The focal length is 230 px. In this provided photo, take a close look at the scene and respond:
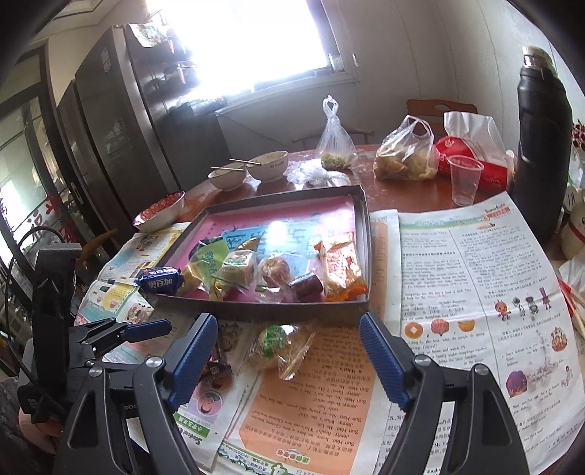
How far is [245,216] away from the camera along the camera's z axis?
0.407 metres

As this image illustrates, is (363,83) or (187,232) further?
(363,83)

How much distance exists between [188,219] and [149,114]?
719 mm

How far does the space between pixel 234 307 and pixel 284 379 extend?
3.62 inches

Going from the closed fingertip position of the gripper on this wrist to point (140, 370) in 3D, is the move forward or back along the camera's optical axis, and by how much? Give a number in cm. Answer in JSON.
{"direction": "back", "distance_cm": 6.6}

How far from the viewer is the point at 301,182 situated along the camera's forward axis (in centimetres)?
45.2

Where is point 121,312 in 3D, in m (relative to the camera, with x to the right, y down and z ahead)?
(-0.294, 0.099, 0.301)

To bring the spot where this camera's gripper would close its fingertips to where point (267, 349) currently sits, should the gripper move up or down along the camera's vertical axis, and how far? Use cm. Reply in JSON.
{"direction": "down", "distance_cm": 4.0}

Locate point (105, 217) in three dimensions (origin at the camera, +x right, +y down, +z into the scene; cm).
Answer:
(-134.6, -28.0, 121.4)

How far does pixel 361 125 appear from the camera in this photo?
111.8 centimetres

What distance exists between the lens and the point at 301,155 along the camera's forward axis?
70.6 centimetres

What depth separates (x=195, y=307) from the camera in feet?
0.792

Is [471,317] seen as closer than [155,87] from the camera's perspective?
Yes

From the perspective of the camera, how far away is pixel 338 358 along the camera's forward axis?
0.591 feet

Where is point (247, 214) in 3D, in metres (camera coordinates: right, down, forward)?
(-0.080, -0.077, 0.409)

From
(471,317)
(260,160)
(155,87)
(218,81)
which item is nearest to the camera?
(471,317)

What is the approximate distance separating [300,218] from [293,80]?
48.34 inches

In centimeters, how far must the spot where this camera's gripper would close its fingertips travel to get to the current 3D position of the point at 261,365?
7.7

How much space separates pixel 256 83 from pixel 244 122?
28.5cm

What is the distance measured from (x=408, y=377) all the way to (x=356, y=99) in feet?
4.554

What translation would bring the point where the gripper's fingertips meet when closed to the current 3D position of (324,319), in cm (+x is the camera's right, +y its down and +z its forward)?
(3.0, 2.1, 6.8)

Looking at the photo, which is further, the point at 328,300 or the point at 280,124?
the point at 280,124

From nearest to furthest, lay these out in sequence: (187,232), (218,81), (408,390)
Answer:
(408,390), (187,232), (218,81)

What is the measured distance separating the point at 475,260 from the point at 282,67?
144.9 centimetres

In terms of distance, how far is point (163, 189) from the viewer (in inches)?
35.92

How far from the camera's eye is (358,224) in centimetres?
29.5

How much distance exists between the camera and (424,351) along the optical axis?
0.525 feet
